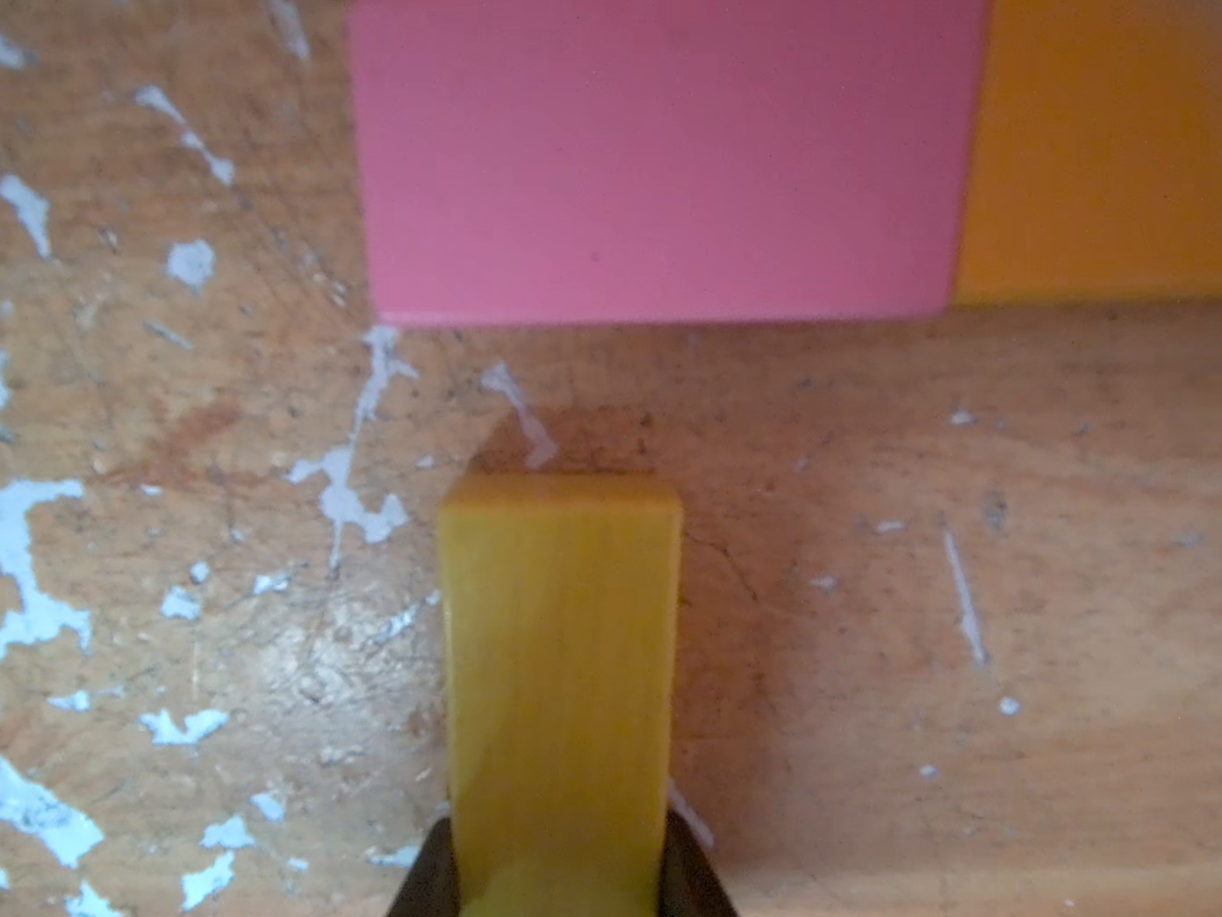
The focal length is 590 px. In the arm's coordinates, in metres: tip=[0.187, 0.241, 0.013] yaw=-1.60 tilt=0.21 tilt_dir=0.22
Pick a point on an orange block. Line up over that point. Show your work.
Orange block: pixel (1156, 142)
Going straight down, the gripper lands at: (564, 852)
Gap right in the picture ≈ 0.058 m
Gap up in the picture ≈ 0.092 m
Picture right, in the arm's axes = (cos(yaw), sin(yaw)) = (cos(-1.60), sin(-1.60)) = (-0.029, -1.000)
Picture up, in the arm's axes = (-sin(yaw), cos(yaw)) = (1.000, -0.029)
Move = gap right * picture right + gap up * picture up = 0.058 * (-0.029, -1.000) + 0.092 * (1.000, -0.029) = (0.090, -0.061) m
Goal = tip + move = (0.187, 0.241) + (0.090, -0.061) = (0.277, 0.180) m
Length of the move = sqrt(0.090^2 + (-0.061)^2) = 0.109 m
Already lined up (within 0.02 m)? 0.109 >= 0.02, so no
